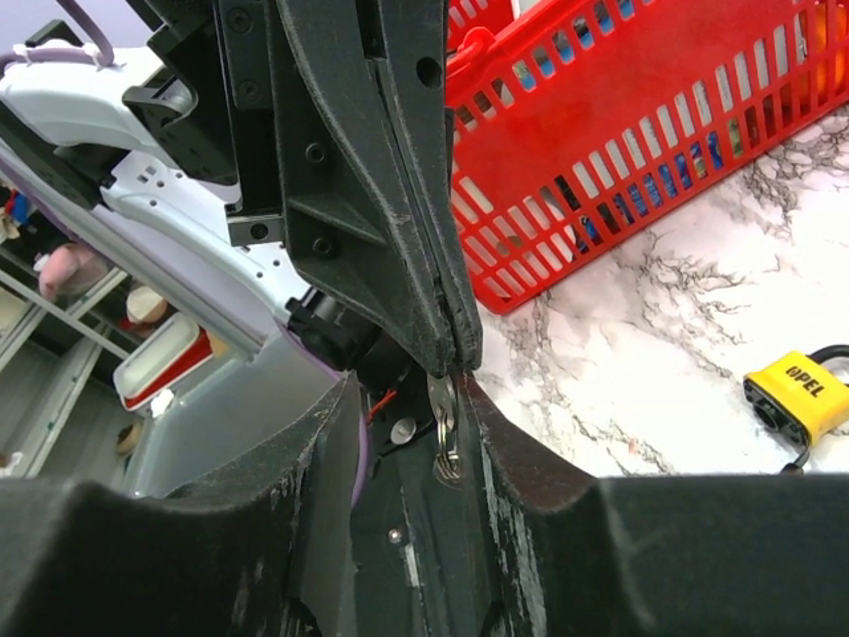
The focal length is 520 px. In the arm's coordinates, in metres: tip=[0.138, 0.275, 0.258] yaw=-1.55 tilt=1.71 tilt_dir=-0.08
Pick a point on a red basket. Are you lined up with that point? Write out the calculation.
Red basket: at (605, 109)
Spot straight below the gripper: below the picture
Error right in the picture: about 0.107 m
Error up in the picture: about 0.301 m
Picture right, in the arm's axes = (cos(yaw), sin(yaw)) = (cos(-1.55), sin(-1.55)) = (0.021, -1.000)
Picture up, in the arm's axes = (-sin(yaw), cos(yaw)) = (1.000, 0.021)
Move = error right * picture right + error up * picture up = 0.107 * (0.021, -1.000) + 0.301 * (1.000, 0.021) = (0.303, -0.101) m
New position = tip + move = (0.138, 0.275) + (0.303, -0.101) = (0.441, 0.174) m
Distance to move = sqrt(0.303^2 + (-0.101)^2) = 0.319 m
Lined up (within 0.02 m)? 0.319 >= 0.02, so no
